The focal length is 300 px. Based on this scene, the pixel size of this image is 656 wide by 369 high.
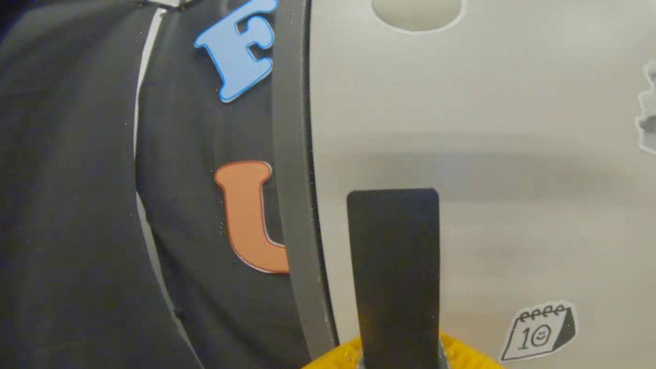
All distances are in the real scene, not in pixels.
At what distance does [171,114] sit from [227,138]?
0.761 feet

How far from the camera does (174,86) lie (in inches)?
30.16

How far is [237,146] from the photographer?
0.71m

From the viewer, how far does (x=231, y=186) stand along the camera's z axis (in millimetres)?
708

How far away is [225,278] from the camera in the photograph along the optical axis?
70.9 cm

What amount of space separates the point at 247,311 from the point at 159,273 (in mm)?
320

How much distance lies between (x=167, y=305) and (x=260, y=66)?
796 millimetres

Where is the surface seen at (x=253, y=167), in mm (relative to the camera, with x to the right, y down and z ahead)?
(-175, -48, 695)

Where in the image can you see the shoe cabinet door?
(534, 158)

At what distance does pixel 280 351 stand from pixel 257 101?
28.10 inches

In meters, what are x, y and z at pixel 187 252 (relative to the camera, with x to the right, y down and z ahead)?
(-0.389, 0.192, 0.740)

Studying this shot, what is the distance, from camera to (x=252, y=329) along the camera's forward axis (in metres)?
0.69

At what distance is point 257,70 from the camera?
713 mm

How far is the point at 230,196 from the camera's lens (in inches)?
27.86

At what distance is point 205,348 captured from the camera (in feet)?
2.46
